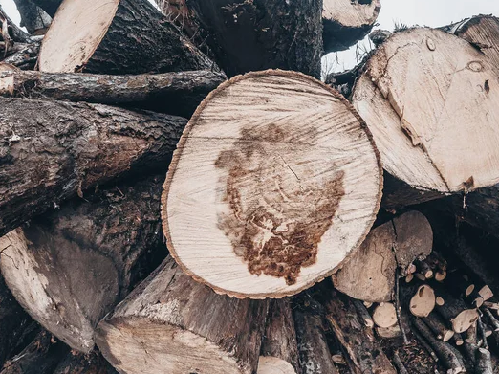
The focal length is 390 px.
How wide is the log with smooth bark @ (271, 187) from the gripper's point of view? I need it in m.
0.455 metres
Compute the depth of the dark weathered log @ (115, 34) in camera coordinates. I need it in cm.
106.7 centimetres
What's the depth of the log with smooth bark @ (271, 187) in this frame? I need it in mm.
778 millimetres
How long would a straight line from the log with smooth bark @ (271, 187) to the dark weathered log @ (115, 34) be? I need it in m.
0.664 metres
